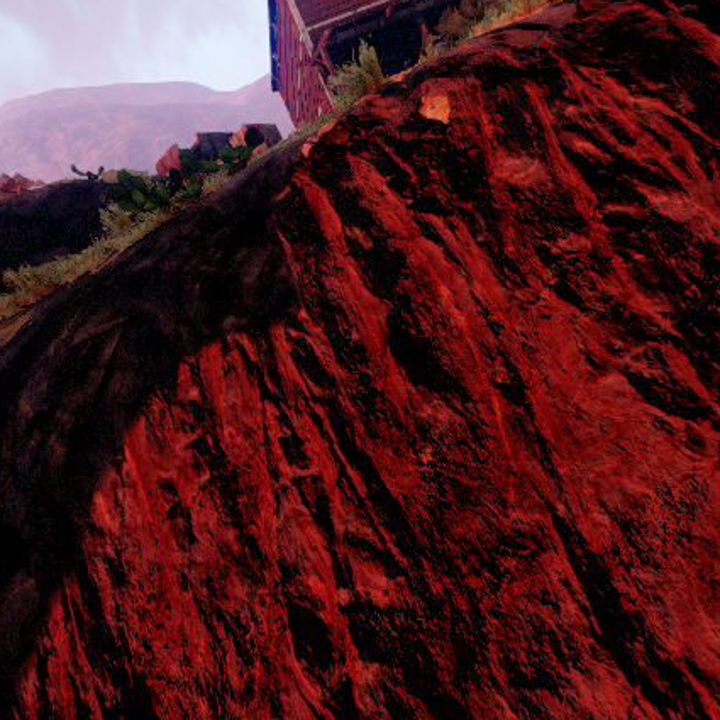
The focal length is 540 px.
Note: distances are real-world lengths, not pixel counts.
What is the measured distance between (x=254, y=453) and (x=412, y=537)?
0.83m

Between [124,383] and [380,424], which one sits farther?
[124,383]

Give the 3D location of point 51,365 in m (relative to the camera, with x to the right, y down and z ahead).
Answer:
(-1.96, 0.04, 3.51)

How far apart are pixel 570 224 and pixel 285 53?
74.1 ft

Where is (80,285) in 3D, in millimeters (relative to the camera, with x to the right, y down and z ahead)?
(-2259, -595, 4477)

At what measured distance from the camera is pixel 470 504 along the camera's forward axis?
6.61 ft

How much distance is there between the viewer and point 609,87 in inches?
91.1

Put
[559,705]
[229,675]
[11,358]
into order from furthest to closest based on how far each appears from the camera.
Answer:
1. [11,358]
2. [229,675]
3. [559,705]

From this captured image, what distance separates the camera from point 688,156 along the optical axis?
2062mm

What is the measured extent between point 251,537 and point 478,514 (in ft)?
3.27

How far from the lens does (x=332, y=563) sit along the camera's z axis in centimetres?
216

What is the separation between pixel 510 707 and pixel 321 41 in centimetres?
1820

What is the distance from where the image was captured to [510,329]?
2.16 meters

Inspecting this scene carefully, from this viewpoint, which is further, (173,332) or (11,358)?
(11,358)

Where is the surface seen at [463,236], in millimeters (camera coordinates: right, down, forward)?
(452, -534, 2375)

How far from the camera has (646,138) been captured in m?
2.14

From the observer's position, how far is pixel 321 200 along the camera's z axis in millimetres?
2801

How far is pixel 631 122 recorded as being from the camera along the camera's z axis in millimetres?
2191

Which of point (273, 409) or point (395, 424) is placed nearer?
point (395, 424)

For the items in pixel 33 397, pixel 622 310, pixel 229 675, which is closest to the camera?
pixel 622 310

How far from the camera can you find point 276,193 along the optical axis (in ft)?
10.0

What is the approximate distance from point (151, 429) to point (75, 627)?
100 cm

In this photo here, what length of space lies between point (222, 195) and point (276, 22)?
2066 centimetres
